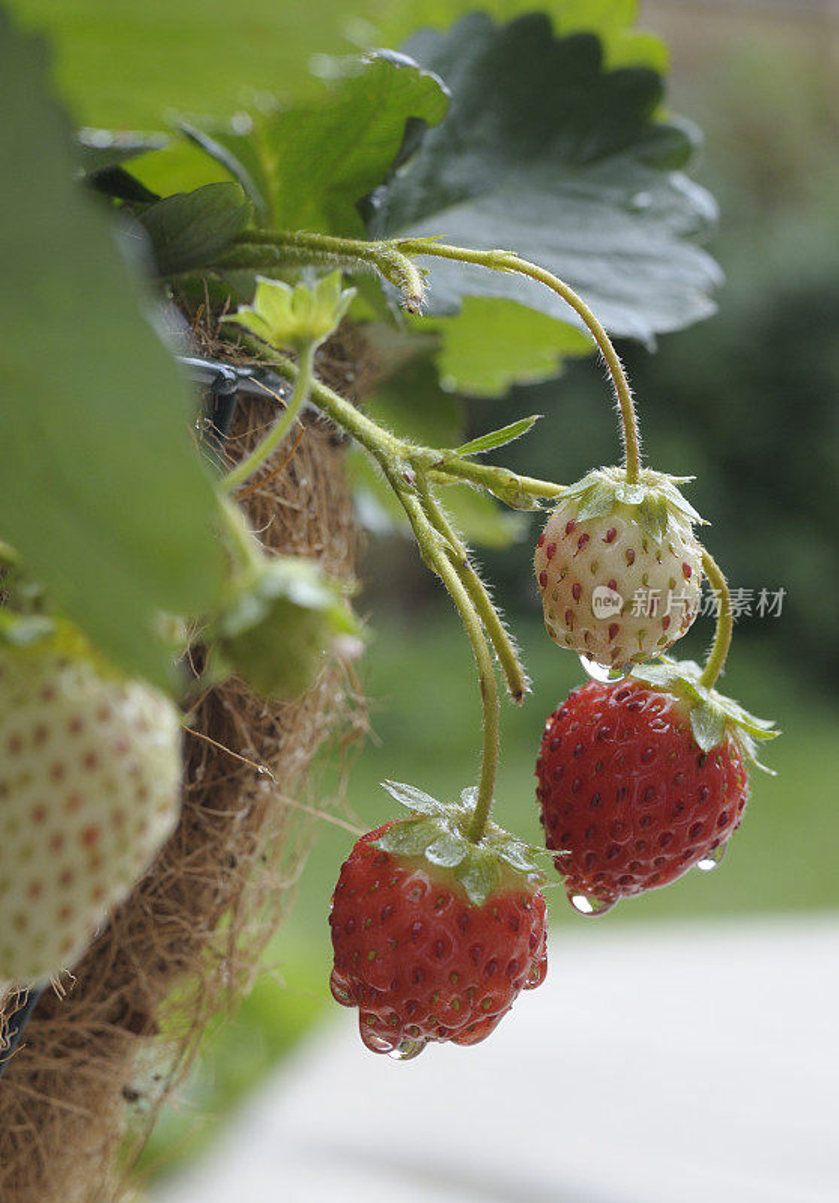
What's the grasp width for the red strawberry at pixel <432, 940> in centimetres? Just the number.
Answer: 3.0
will need to grip the unripe white strawberry at pixel <620, 567>, how wide is it
(Unit: centimetres) Just the number.
Answer: 2.0
Does the red ripe berry with seeds at pixel <639, 787> measure less than 2 centimetres from side to side?
Answer: nope
closest to cam between the hairy stem at pixel <405, 450> and the red ripe berry with seeds at pixel <639, 787>?
Answer: hairy stem
